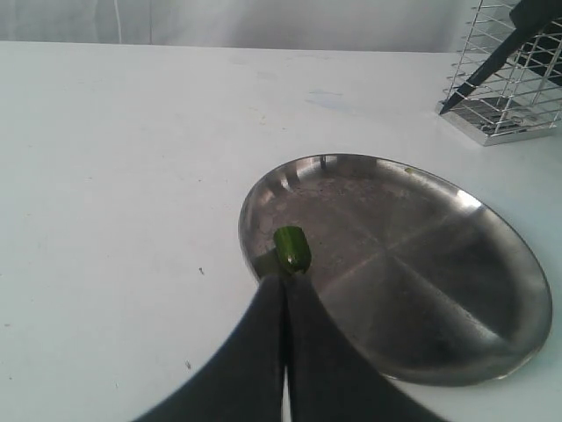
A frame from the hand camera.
(1) With columns numbered from the left edge, is the column shift that would bring the plate at (413, 265) to the centre negative or positive?
Solution: Negative.
(2) If this photo were rotated 360 degrees, which side would the plate at (413, 265) be on, right or left?
Solution: Right.
